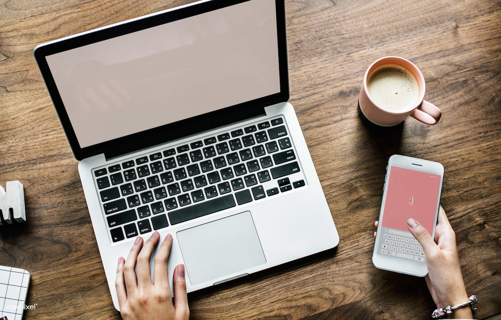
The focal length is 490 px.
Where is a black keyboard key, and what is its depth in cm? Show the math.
Position in the image: (202, 209)
Edge pixels: (169, 218), (234, 199)
Span in the image = sqrt((234 - 169)^2 + (218 - 199)^2) = 68 px
Physical span: about 8.8 cm
Depth = focal length * physical span / span in the image = 490 * 8.8 / 68 = 63.4 cm
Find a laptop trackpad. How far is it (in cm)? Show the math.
Position in the image: (220, 248)
Edge pixels: (183, 258), (258, 237)
Span in the image = sqrt((258 - 183)^2 + (258 - 237)^2) = 78 px
Physical span: about 10.1 cm
Depth = focal length * physical span / span in the image = 490 * 10.1 / 78 = 63.4 cm
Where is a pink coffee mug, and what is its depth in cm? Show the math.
Position in the image: (400, 116)
Edge pixels: (361, 85), (441, 114)
Span in the image = sqrt((441 - 361)^2 + (114 - 85)^2) = 85 px
Physical span: about 11.0 cm
Depth = focal length * physical span / span in the image = 490 * 11.0 / 85 = 63.4 cm
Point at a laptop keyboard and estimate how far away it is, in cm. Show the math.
Position in the image: (197, 178)
Edge pixels: (102, 207), (293, 150)
Span in the image = sqrt((293 - 102)^2 + (207 - 150)^2) = 199 px
Physical span: about 26.4 cm
Depth = focal length * physical span / span in the image = 490 * 26.4 / 199 = 65.0 cm
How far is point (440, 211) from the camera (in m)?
0.660
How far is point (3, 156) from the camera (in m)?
0.680
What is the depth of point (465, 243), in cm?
66.6
